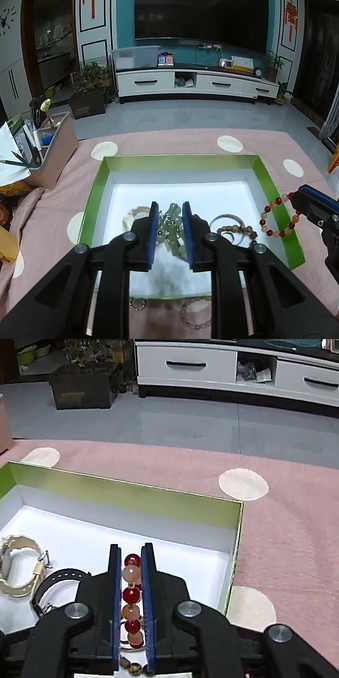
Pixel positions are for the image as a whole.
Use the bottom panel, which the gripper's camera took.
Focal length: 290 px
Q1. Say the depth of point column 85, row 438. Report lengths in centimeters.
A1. 140.1

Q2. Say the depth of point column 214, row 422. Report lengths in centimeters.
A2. 153.1

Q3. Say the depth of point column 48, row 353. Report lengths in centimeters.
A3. 300.6

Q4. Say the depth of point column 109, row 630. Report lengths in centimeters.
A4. 7.2

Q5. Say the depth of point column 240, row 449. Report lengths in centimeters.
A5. 133.5

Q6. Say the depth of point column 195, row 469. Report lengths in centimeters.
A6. 43.0

